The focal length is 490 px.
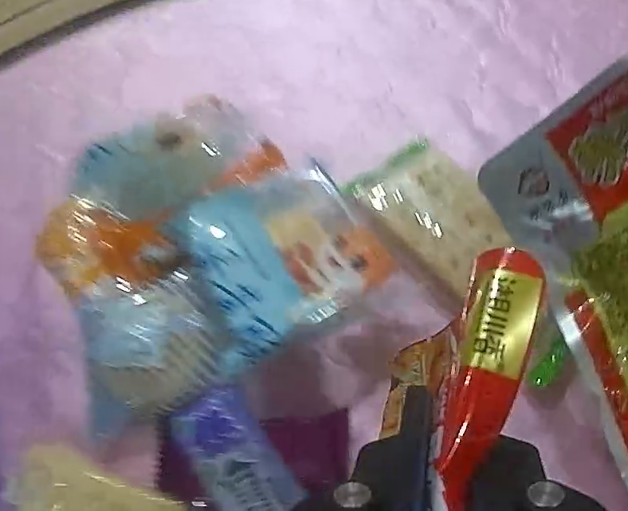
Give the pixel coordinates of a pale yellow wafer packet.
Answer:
(88, 510)

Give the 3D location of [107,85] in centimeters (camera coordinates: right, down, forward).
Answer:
(-15.1, -11.5, 30.7)

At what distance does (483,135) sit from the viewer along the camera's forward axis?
0.250m

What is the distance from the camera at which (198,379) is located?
15.0 cm

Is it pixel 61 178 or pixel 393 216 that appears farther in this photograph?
pixel 61 178

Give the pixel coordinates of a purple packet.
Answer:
[231, 454]

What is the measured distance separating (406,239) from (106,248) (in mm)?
120

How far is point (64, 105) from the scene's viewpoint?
30.1cm

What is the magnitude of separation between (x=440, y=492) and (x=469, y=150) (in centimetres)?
19.8

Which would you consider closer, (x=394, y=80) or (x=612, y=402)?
(x=612, y=402)

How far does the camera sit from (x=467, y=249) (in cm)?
19.1

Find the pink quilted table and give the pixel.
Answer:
[359, 72]

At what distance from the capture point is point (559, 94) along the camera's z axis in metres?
0.271

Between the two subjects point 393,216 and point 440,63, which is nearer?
point 393,216

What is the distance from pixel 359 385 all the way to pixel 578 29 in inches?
13.16

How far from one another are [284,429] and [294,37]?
0.260m

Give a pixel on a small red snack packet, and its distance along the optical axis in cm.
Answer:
(492,343), 8.8 cm

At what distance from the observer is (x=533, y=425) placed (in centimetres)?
15.9

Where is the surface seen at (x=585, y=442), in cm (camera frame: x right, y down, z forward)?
(9.8, 7.1, 15.2)

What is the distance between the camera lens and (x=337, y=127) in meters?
0.259

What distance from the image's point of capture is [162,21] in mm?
354
